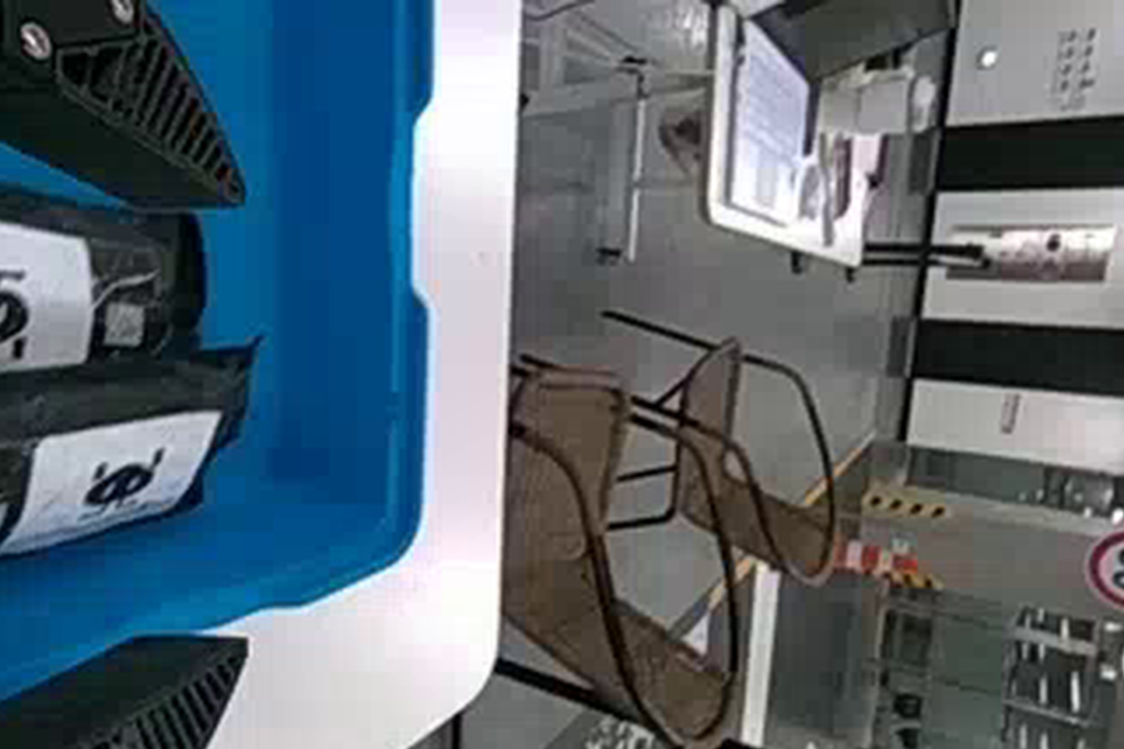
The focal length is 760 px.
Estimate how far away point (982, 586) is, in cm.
507.5
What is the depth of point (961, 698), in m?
7.977
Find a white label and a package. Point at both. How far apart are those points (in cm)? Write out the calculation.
White label: pixel (117, 470), depth ≈ 24.8 cm
Package: pixel (40, 281), depth ≈ 24.0 cm
Difference in the image plane ≈ 6.4 cm
Depth difference = 24.8 - 24.0 = 0.8 cm
Distance = √(difference in the image plane² + depth difference²) = √(6.4² + 0.8²) = 6.4 cm
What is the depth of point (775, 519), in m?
1.993
